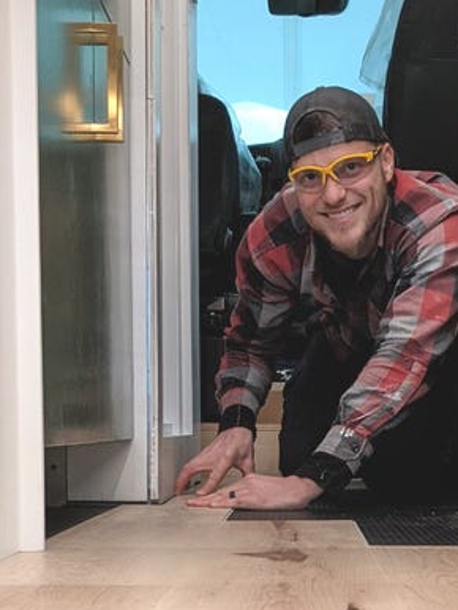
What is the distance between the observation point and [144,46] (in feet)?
7.81

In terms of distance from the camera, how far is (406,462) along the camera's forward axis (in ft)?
8.41

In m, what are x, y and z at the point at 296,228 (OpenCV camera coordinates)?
(0.16, -0.17, 2.46)

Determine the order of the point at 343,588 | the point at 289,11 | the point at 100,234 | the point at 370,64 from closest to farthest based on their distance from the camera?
the point at 343,588, the point at 100,234, the point at 370,64, the point at 289,11

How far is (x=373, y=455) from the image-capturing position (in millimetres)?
2593

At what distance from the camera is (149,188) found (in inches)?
92.3

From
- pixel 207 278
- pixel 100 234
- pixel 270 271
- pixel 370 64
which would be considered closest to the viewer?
pixel 100 234

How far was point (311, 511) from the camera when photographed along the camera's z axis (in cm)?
205

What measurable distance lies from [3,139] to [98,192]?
59 cm

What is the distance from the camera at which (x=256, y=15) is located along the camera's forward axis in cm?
623

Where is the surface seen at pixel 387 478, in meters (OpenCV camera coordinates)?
(0.39, 0.42, 2.57)

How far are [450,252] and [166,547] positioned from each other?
3.20 ft

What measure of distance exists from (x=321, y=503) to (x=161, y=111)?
1027 millimetres

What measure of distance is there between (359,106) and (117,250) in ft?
1.94

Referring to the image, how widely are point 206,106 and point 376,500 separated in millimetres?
1930

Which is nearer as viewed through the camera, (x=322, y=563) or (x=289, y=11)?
(x=322, y=563)

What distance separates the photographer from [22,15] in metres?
1.56

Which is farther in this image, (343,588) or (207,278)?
(207,278)

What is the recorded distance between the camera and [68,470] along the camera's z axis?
233 cm

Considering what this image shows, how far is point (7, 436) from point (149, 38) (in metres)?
1.18

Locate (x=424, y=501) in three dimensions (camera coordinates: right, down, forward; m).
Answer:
(0.43, 0.43, 2.31)

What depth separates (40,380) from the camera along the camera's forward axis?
1.56 m

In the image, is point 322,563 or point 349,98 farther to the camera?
point 349,98
